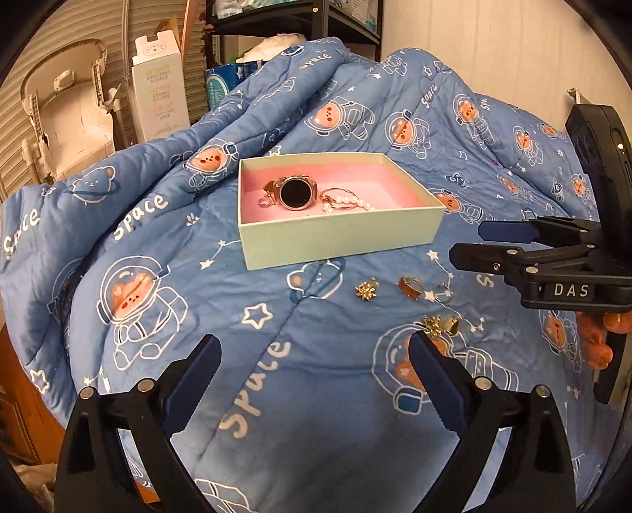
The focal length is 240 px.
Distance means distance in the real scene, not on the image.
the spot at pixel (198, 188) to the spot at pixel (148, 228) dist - 8.7 cm
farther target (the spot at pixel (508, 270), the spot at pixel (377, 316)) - the spot at pixel (377, 316)
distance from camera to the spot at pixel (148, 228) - 20.7 cm
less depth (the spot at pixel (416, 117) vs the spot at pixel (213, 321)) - the spot at pixel (213, 321)
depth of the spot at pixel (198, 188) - 26.7 cm
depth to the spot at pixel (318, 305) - 18.7 cm
